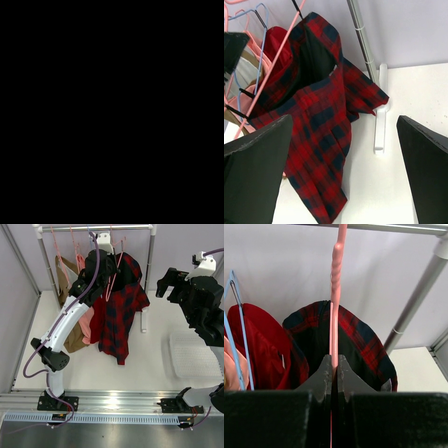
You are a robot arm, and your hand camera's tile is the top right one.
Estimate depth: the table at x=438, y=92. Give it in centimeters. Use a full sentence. The table at x=438, y=92 sits 66.9 centimeters from the camera.
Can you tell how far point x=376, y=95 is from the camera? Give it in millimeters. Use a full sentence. Seen from the camera, point x=376, y=95 lies at a depth of 593 millimeters.
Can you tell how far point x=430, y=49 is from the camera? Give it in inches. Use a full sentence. Looking through the camera, point x=430, y=49 is about 25.1 inches away.
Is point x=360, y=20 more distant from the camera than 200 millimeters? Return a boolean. true
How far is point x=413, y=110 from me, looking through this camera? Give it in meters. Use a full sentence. Measured from the camera, point x=413, y=110 is 0.663 meters away.
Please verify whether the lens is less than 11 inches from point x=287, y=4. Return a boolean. false
